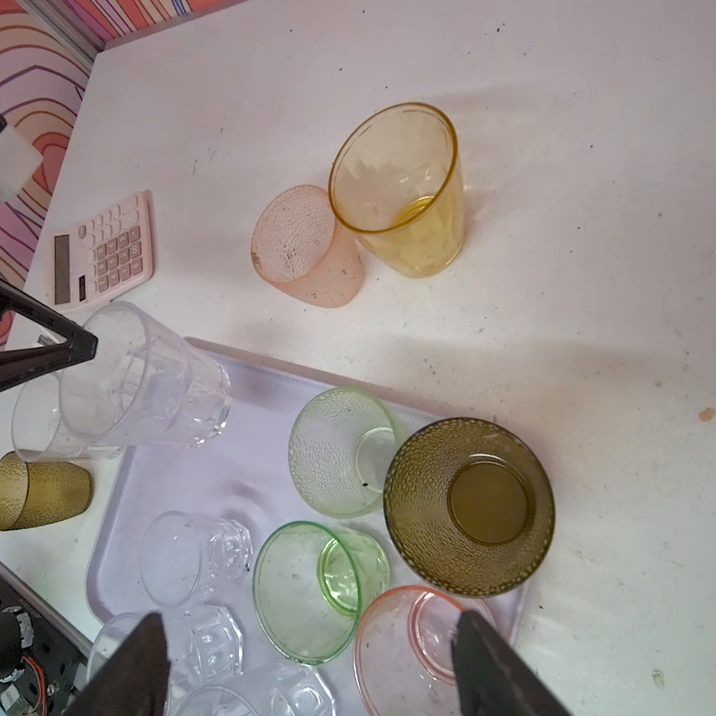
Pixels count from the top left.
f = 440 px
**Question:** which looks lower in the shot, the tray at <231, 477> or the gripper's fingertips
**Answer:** the gripper's fingertips

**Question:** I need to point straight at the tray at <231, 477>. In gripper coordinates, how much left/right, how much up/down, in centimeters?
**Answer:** 6.2 to the left; 15.7 down

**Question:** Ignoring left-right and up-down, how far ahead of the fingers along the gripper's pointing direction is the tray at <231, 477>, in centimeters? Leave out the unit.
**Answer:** 25.7

